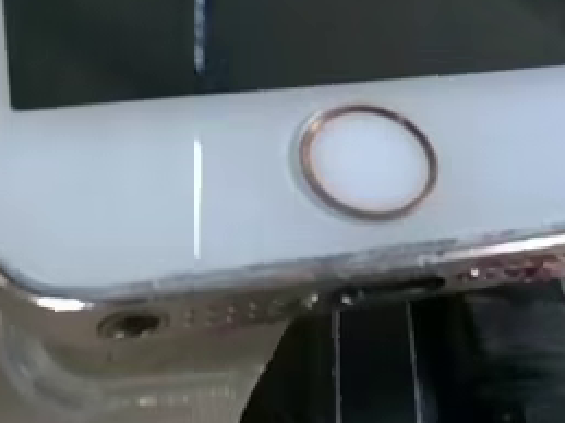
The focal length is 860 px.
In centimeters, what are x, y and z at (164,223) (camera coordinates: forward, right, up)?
(7.1, -0.9, -0.1)

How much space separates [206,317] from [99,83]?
0.075ft

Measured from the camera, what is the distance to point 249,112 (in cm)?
7.7

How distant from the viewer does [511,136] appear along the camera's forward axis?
0.078 meters

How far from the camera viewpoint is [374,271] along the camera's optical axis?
7.1 centimetres

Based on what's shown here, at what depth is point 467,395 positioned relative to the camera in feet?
0.218

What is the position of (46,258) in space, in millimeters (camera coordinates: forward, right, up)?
(69, -19, -4)

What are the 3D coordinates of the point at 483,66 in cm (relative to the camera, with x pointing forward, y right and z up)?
(8.2, 1.9, 1.4)

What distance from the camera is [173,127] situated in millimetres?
76

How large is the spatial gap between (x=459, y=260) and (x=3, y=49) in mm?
44

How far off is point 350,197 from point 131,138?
0.020 m

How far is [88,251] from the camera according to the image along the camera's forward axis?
0.070m

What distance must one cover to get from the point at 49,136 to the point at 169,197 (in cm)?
1.2

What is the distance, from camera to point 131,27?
0.263 feet

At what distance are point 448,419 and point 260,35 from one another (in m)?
0.039

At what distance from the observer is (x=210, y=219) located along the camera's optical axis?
2.80 inches

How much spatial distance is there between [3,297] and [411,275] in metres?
0.033

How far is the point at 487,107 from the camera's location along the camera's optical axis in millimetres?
79
